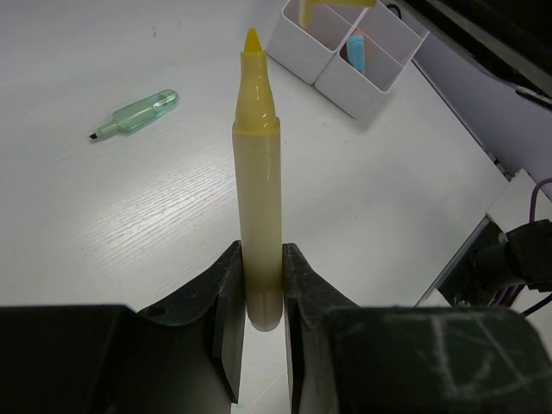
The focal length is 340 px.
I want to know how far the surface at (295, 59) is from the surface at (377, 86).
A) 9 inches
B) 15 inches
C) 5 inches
C)
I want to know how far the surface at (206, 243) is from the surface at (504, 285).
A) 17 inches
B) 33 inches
A)
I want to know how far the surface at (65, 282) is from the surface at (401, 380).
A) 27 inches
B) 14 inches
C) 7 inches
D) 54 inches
B)
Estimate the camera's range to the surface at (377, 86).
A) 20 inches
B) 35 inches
A)
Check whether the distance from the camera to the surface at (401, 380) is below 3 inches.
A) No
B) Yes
B)
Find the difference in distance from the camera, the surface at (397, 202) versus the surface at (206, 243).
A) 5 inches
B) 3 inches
A)
